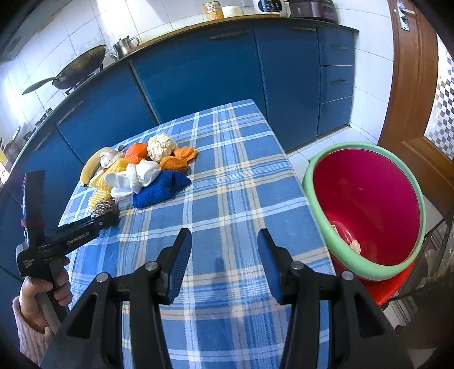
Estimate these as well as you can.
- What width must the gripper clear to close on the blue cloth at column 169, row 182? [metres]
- about 0.033 metres
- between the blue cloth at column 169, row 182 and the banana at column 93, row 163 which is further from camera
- the banana
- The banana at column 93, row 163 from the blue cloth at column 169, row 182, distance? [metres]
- about 0.341 metres
